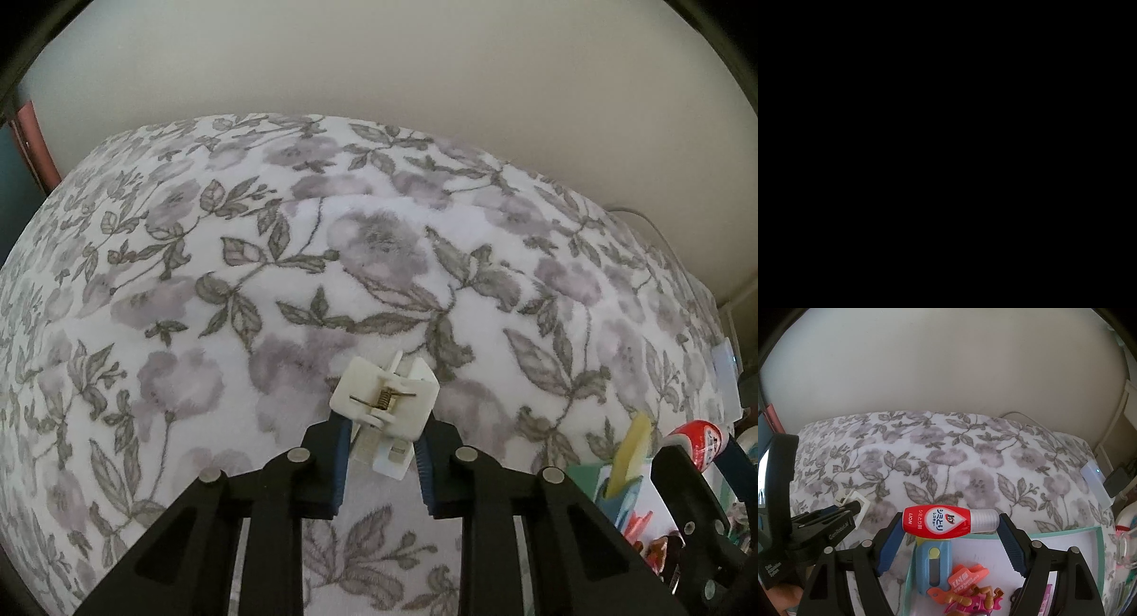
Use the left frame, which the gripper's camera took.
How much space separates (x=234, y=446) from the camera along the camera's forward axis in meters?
0.132

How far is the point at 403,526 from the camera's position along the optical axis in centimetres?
12.1

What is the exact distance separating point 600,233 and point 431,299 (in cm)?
22.7

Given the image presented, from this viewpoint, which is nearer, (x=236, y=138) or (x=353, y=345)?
(x=353, y=345)

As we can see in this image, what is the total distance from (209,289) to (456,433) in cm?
16.2

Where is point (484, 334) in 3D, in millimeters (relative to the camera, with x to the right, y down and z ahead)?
(66, 5, 171)

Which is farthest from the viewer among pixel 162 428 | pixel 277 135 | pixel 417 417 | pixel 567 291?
pixel 277 135

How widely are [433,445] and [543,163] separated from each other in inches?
14.04

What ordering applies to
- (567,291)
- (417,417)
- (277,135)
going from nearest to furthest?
(417,417) → (567,291) → (277,135)

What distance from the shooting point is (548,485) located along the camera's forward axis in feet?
0.202

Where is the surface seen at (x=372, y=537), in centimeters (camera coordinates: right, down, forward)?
(-0.2, 10.6, 11.8)

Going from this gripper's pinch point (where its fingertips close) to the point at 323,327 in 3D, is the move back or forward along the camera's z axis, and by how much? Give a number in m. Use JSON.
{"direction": "forward", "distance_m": 0.034}

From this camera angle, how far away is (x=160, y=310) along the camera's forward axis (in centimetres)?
15.4

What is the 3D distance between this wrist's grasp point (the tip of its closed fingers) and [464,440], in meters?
0.056

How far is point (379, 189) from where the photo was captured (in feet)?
0.729

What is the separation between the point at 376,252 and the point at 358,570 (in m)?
0.192

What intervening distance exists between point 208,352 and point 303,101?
0.342 metres

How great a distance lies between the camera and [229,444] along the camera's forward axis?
0.433 feet

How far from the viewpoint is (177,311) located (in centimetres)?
15.8

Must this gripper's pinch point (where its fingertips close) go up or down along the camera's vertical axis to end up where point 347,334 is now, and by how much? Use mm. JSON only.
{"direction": "up", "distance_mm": 30}

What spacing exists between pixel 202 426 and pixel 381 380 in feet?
0.359

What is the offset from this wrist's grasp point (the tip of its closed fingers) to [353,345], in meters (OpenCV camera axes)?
(-0.013, -0.024, 0.031)

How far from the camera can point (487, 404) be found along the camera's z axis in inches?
5.99

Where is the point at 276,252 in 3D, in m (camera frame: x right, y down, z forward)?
(-0.070, -0.051, 0.188)

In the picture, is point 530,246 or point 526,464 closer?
point 526,464

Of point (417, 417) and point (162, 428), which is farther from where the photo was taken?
point (162, 428)

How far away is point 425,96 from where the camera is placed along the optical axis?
25.7cm
